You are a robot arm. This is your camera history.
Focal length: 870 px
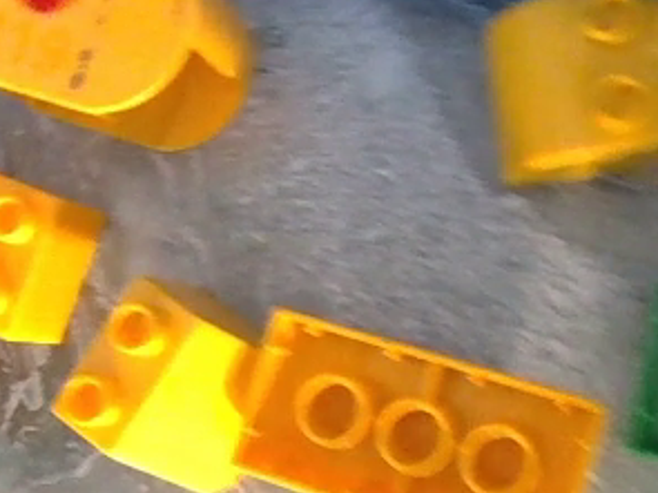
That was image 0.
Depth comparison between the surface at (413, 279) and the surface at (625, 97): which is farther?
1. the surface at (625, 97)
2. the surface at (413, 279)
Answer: 2
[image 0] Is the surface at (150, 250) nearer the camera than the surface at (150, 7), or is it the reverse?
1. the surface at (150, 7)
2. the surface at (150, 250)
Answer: 1
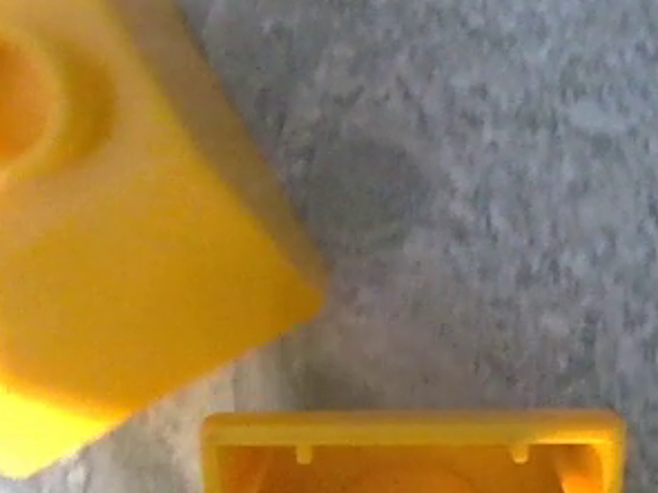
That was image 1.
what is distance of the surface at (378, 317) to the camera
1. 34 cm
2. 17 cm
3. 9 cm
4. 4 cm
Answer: 3
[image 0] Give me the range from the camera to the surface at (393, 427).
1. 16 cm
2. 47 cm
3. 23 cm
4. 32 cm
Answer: 1
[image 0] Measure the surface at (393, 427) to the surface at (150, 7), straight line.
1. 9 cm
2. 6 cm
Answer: 1
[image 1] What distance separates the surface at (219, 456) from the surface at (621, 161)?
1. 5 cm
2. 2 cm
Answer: 1
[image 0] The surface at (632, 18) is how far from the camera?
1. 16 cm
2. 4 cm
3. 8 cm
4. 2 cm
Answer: 1
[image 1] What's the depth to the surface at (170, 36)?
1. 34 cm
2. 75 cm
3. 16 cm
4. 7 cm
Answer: 4
